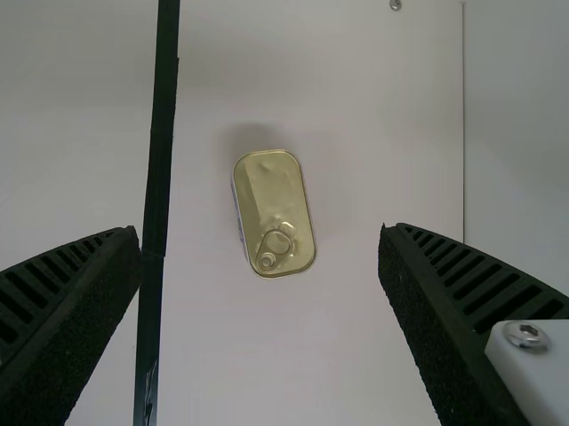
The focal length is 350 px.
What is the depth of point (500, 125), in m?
0.335
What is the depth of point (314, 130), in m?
0.338
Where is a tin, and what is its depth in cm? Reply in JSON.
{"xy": [274, 213], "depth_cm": 27.5}
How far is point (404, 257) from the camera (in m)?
0.094
